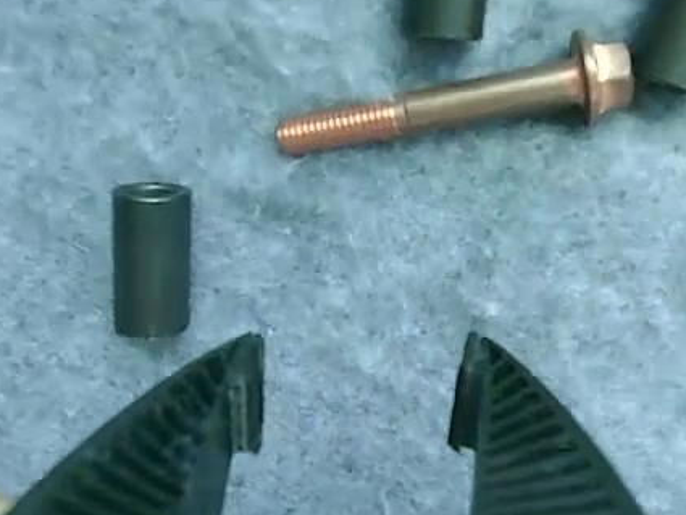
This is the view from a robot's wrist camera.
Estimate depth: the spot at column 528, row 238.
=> 6.6in
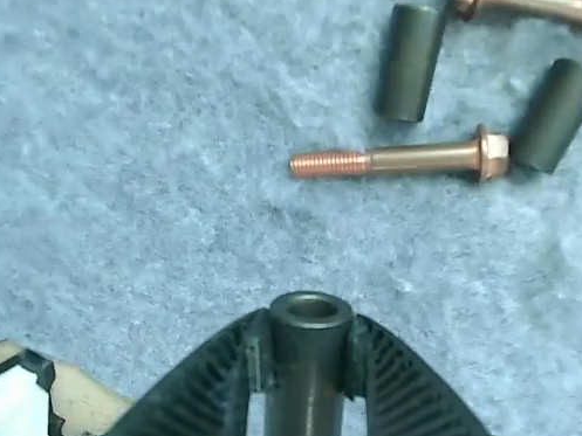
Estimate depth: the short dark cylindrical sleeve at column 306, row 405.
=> 4.6in
